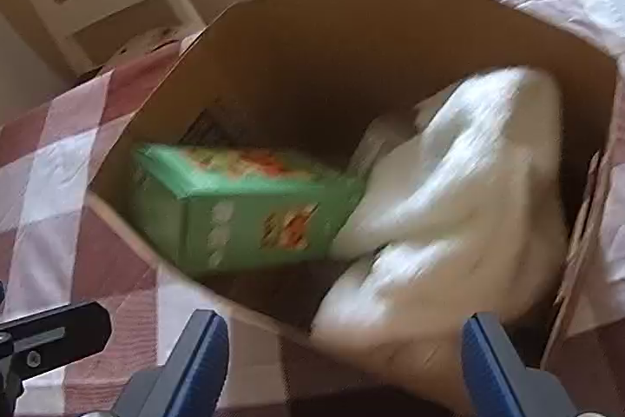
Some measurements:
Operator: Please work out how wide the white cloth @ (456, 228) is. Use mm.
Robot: 97
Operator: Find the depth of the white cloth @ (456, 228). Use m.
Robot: 0.199
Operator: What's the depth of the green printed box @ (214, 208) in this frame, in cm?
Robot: 22.3
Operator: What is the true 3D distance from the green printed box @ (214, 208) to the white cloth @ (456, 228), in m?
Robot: 0.100
